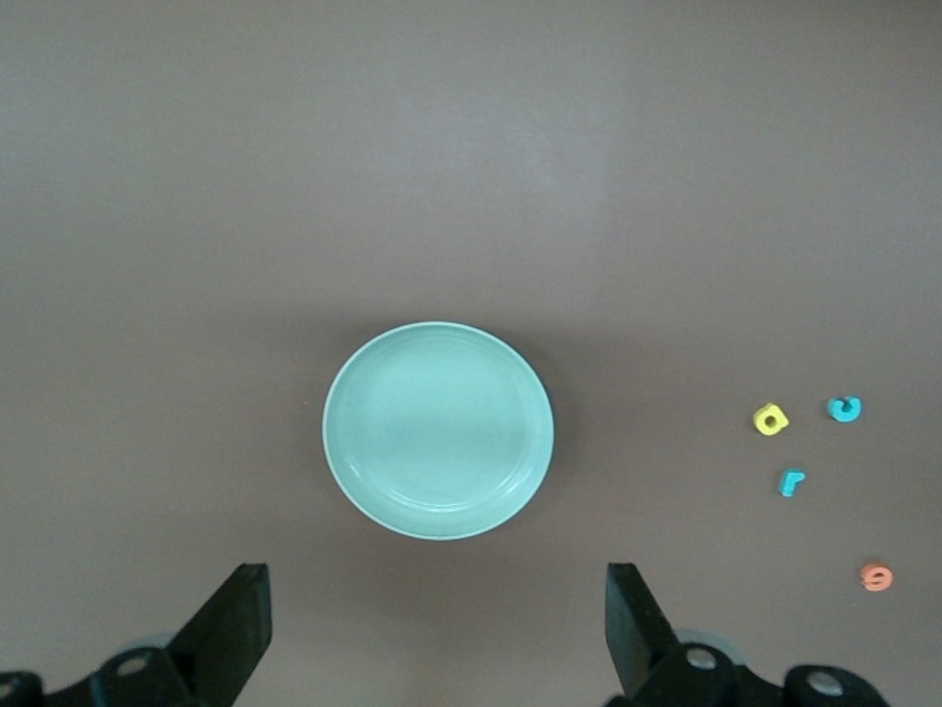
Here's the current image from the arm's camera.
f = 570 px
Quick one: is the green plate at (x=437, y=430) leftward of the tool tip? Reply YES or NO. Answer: YES
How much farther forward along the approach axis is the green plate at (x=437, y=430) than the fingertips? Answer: 34.5 cm
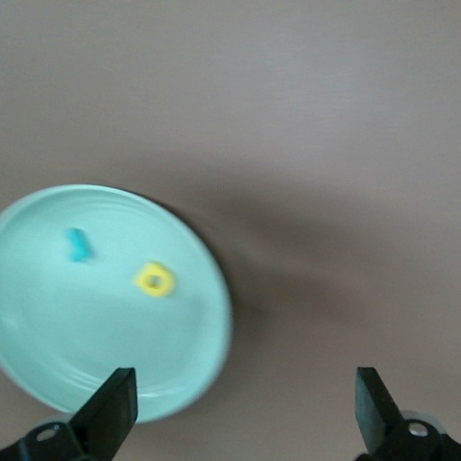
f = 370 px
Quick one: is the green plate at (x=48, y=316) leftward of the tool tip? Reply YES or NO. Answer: YES
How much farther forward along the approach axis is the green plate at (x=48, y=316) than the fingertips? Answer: 14.5 cm
